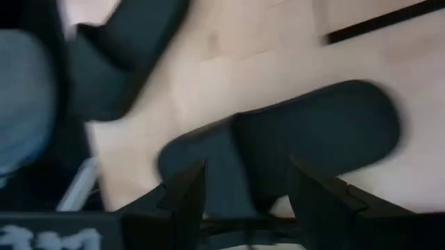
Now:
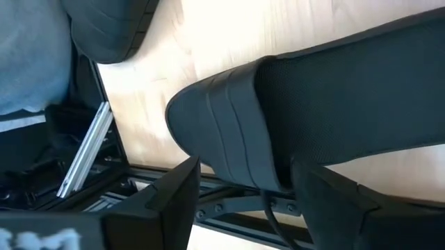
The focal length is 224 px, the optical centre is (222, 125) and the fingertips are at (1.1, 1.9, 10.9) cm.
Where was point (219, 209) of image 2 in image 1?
[206, 246]
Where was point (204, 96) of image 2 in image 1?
[190, 144]
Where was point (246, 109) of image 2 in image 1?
[224, 152]
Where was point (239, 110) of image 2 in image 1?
[218, 154]
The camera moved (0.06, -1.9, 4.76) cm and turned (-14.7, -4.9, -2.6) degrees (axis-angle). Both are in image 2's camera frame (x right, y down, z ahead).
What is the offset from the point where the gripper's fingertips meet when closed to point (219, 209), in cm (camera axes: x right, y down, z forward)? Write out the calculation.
In image 1: (206, 246)
Lens distortion: small
Without the rotation = (206, 246) rotated by (14.7, 4.9, 2.6) degrees = (222, 179)
Disparity in y = 179 - 209 = -30 px
Pixels from centre = 179 - 125 = 54 px
Depth = (focal length * move down - pixels from centre * move ahead) / disparity = (224 * (-1.9) - 54 * 4.76) / (-30) = (-425.6 - 257.04) / (-30) = -682.64 / (-30) = 22.8 cm
Right of the camera = (x - centre x) * depth / focal length = (219 - 222) * 22.8 / 224 = -0.3 cm
Down from the camera = (y - centre y) * depth / focal length = (209 - 125) * 22.8 / 224 = 8.6 cm
From the fingertips = (right, down, depth) - fingertips = (-0.3, 8.6, 22.8) - (1.1, 1.9, 10.9) = (-1.4, 6.7, 11.9) cm
Between the fingers? no
